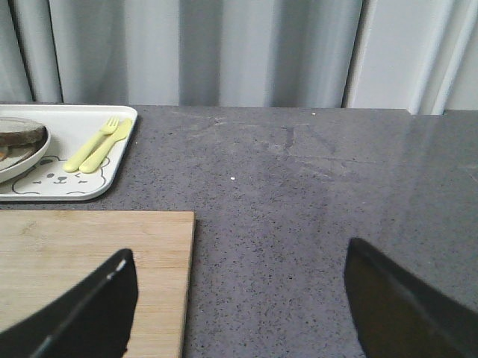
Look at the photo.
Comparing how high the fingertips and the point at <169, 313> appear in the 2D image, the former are higher.
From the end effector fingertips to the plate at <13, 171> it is 0.45 meters.
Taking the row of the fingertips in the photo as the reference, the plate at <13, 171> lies above it.
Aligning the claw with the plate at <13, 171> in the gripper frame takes 0.28 meters to the left and 0.09 meters down.
